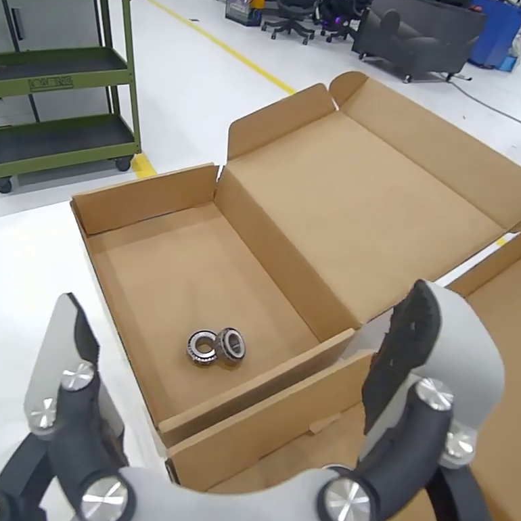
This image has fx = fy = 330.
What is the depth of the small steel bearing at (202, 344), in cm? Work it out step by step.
Actual size ≈ 3.8 cm
Edges: (202, 330), (202, 365)
Size in pixels = 365 - 330 = 35 px
Depth = focal length · actual size / size in pixels = 330 · 3.8 / 35 = 35.8 cm
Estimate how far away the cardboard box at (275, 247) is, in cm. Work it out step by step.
Actual size ≈ 48.3 cm
Edges: (115, 323), (489, 148)
Size in pixels = √((489 - 115)² + (323 - 148)²) = 413 px
Depth = focal length · actual size / size in pixels = 330 · 48.3 / 413 = 38.6 cm
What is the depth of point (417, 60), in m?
2.381
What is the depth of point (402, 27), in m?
2.391
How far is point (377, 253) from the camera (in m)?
0.362
